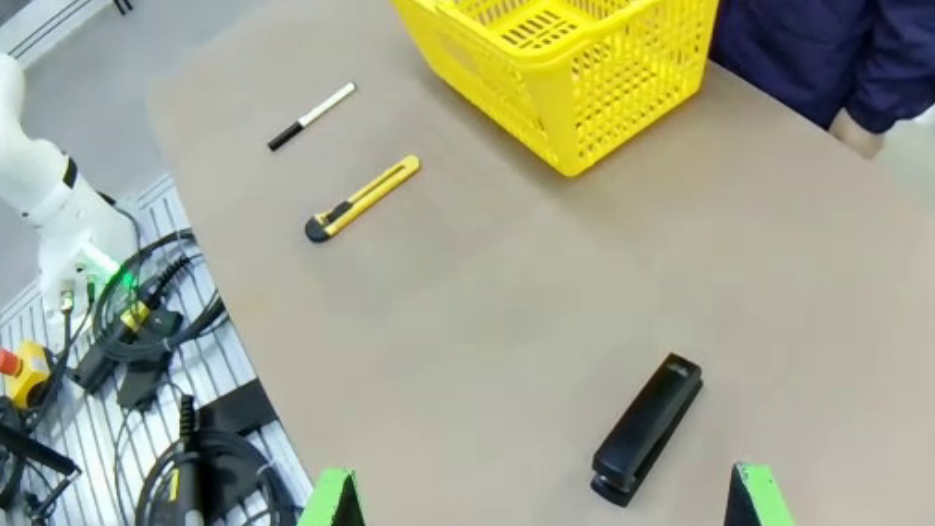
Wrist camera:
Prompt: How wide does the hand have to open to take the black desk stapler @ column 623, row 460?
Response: I'd say 3.6 cm.

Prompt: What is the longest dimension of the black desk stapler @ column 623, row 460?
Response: Estimated 12.0 cm.

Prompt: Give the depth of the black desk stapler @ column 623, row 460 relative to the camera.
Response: The black desk stapler @ column 623, row 460 sits about 45.6 cm away.

